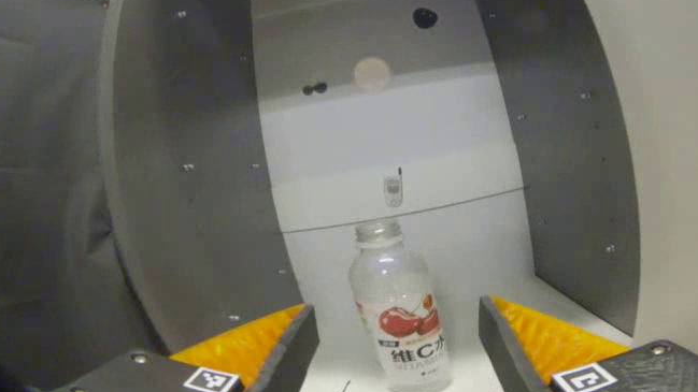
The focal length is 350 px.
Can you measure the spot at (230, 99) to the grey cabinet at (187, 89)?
0.101 m.
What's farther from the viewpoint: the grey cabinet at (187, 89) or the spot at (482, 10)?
The spot at (482, 10).
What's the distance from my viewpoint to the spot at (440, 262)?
0.488 m.
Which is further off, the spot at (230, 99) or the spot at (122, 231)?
The spot at (230, 99).
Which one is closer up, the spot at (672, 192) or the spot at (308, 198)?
The spot at (672, 192).
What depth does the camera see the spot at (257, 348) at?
0.122 m.
